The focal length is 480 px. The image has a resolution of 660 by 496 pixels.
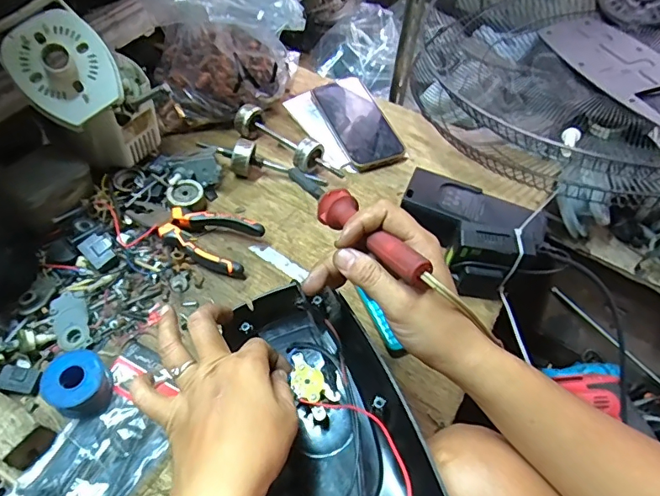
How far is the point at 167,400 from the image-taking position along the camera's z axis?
0.316 metres

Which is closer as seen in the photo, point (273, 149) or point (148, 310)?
point (148, 310)

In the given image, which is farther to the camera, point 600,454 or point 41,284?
point 41,284

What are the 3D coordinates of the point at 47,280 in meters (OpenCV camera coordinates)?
(-0.306, 0.035, 0.503)

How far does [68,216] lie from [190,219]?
0.140 metres

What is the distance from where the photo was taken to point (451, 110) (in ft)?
2.276

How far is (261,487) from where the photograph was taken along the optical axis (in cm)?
26.1

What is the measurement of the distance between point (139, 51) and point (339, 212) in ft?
2.307

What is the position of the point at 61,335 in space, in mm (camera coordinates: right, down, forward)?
(-265, 86, 460)

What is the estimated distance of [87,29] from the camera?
19.97 inches

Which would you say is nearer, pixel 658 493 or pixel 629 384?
pixel 658 493

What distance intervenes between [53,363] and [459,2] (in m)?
1.113

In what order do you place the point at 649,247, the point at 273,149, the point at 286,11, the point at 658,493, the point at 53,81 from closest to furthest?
the point at 658,493
the point at 53,81
the point at 286,11
the point at 273,149
the point at 649,247

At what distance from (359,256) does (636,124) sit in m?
0.475

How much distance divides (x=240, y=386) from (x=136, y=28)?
0.620 m

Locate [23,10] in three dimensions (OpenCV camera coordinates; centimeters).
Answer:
(-32.4, -25.1, 49.3)

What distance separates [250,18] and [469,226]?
0.341m

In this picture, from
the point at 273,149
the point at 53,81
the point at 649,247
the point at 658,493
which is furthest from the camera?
the point at 649,247

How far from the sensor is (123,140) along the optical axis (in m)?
0.563

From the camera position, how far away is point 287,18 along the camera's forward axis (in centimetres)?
55.8

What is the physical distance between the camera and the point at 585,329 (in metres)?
0.745

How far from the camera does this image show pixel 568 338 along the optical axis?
748mm

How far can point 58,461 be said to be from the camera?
0.400m
